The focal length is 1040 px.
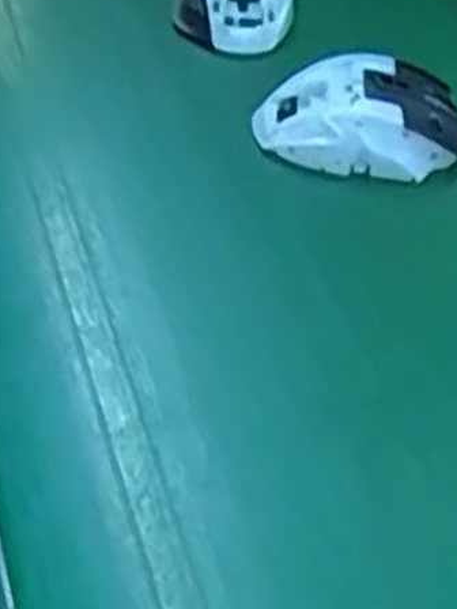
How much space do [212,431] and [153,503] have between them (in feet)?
0.151

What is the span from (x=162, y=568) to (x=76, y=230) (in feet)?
0.653

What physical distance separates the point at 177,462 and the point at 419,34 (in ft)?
1.260

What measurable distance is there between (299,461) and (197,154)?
0.705 feet

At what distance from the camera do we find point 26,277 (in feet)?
1.665

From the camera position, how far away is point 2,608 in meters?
0.393

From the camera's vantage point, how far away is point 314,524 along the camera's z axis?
0.417 metres

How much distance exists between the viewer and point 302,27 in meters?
0.651

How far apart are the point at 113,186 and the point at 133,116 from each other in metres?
0.063

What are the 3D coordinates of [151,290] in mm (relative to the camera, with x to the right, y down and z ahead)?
(-37, -6, 519)

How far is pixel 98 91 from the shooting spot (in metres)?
0.627

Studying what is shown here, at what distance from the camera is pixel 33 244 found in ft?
1.719

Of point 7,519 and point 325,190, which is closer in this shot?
point 7,519

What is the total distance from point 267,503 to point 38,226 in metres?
0.196

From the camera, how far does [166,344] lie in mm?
491

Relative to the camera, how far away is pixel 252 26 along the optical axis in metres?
0.641

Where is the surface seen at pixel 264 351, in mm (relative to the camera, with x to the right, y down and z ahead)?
(17, 23, 497)

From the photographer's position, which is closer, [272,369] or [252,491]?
[252,491]

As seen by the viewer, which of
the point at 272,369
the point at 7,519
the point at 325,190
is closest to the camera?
the point at 7,519

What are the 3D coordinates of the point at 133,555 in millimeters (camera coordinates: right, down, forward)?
(-37, 99, 405)

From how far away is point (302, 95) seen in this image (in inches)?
22.55

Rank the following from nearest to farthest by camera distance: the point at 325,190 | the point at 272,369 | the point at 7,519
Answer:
the point at 7,519 < the point at 272,369 < the point at 325,190
